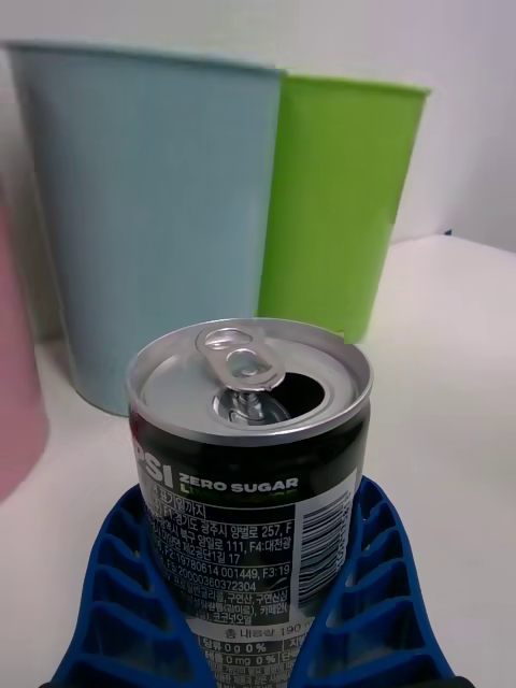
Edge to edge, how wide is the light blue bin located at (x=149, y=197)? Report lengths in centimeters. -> 13.8 cm
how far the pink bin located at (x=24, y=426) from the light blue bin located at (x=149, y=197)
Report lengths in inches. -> 5.9 in
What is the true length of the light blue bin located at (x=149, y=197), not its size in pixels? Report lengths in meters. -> 0.222 m
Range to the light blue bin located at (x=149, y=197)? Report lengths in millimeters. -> 226 mm
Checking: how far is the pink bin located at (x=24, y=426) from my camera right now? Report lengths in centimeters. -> 24.5 cm
